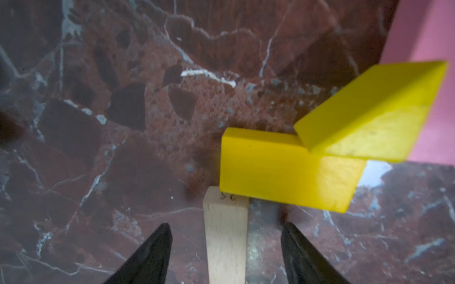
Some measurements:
Input: Which side of the yellow block near x=283, y=172 needs a block so the yellow wedge near x=369, y=110 can't slide sideways into it, right or left, from the camera's view?
Output: Right.
Input: If a scanner bar swept this photo starting at its right side, which would it pass over sooner, the yellow block near x=283, y=172 or the yellow wedge near x=369, y=110?
Output: The yellow wedge.
Input: Suppose a radar at the camera lens pinged once. Would the echo off the yellow wedge near x=369, y=110 arrive after the echo off the yellow block near x=283, y=172?
Output: No.
Input: If a depth image from this camera shows near things brighter, would the yellow block near x=283, y=172 appear darker than the yellow wedge near x=369, y=110?
Output: Yes.
